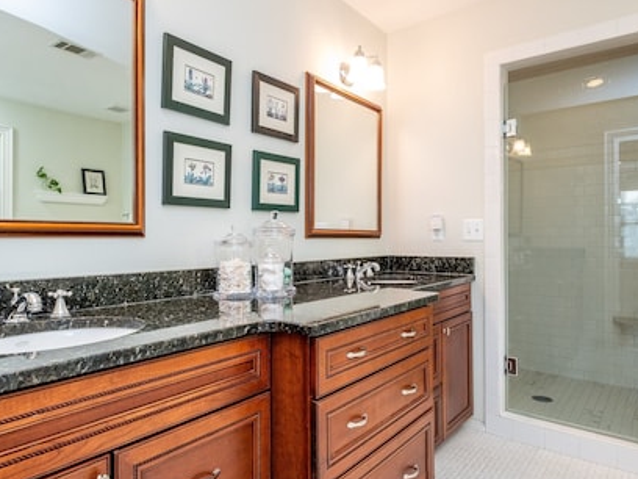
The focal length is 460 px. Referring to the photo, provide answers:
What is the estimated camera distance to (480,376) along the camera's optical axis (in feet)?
8.90

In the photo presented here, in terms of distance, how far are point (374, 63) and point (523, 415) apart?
2.18 m

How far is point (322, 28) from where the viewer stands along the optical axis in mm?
2486

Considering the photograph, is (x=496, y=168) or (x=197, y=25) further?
(x=496, y=168)

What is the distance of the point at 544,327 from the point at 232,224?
2.36 metres

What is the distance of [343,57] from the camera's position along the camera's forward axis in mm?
2653

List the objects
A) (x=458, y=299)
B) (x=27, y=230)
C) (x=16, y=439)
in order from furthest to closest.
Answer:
(x=458, y=299) > (x=27, y=230) > (x=16, y=439)

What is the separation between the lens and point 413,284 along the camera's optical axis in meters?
2.39

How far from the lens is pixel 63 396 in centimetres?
83

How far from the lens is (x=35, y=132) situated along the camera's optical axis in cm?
132

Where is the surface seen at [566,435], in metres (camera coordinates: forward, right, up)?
(2.47, 1.29, -1.02)

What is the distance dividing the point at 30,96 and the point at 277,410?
1184mm

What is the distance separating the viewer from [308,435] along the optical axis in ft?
4.14

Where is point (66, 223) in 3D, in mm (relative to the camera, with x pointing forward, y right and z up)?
(1390, -795, 52)

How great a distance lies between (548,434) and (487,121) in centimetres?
174

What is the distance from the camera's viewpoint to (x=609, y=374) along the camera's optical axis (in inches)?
126

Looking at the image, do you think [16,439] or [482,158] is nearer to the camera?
[16,439]

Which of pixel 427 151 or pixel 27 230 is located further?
pixel 427 151

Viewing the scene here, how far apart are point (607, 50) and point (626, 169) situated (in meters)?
0.77

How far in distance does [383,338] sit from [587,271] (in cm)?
233

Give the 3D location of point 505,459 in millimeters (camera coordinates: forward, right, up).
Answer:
(2386, 939, -1109)

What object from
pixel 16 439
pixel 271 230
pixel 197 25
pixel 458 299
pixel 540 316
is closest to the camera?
pixel 16 439

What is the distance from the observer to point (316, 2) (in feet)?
8.00
